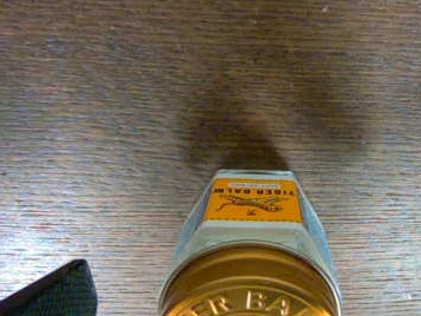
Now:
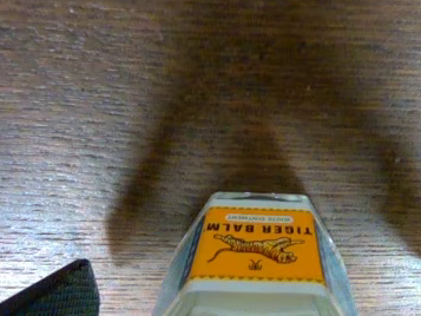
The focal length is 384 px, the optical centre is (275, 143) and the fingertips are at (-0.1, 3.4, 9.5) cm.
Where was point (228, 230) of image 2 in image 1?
[230, 192]
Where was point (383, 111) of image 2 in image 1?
[350, 103]
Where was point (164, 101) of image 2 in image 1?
[180, 97]
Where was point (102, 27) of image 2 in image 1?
[134, 40]
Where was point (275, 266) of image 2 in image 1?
[266, 213]
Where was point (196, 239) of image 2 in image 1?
[206, 200]
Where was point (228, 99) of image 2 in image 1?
[229, 95]
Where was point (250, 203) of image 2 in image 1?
[247, 176]
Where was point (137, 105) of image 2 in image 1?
[159, 100]
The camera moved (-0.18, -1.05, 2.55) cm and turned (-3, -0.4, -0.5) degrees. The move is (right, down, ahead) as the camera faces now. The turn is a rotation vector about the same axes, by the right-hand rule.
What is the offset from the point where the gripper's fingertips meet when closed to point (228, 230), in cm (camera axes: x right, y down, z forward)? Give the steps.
Same point in image 1: (230, 192)
Lens distortion: small
With the camera's turn undone = (230, 192) rotated by (3, 0.4, 0.5) degrees = (233, 171)
Disparity in y = 171 - 230 = -59 px
Pixels from centre = 171 - 143 = 28 px
Depth = (focal length * move down - pixels from centre * move ahead) / disparity = (384 * (-1.05) - 28 * 2.55) / (-59) = (-403.2 - 71.4) / (-59) = -474.6 / (-59) = 8.0 cm
Right of the camera = (x - centre x) * depth / focal length = (228 - 275) * 8.0 / 384 = -1.0 cm
Down from the camera = (y - centre y) * depth / focal length = (230 - 143) * 8.0 / 384 = 1.8 cm
From the fingertips = (right, down, depth) - fingertips = (-1.0, 1.8, 8.0) - (-0.1, 3.4, 9.5) = (-0.9, -1.6, -1.5) cm
Between the fingers? no
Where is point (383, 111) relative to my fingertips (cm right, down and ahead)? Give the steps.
Same point in image 1: (350, 103)
Lens distortion: small
With the camera's turn undone = (350, 103) rotated by (3, 0.4, 0.5) degrees = (354, 83)
Disparity in x = 354 - 383 = -29 px
Pixels from centre = 354 - 275 = 79 px
Depth = (focal length * move right - pixels from centre * move ahead) / disparity = (384 * (-0.18) - 79 * 2.55) / (-29) = (-69.12 - 201.45) / (-29) = -270.57 / (-29) = 9.3 cm
Right of the camera = (x - centre x) * depth / focal length = (383 - 275) * 9.3 / 384 = 2.6 cm
Down from the camera = (y - centre y) * depth / focal length = (111 - 143) * 9.3 / 384 = -0.8 cm
From the fingertips = (right, down, depth) - fingertips = (2.6, -0.8, 9.3) - (-0.1, 3.4, 9.5) = (2.7, -4.2, -0.2) cm
Between the fingers? no
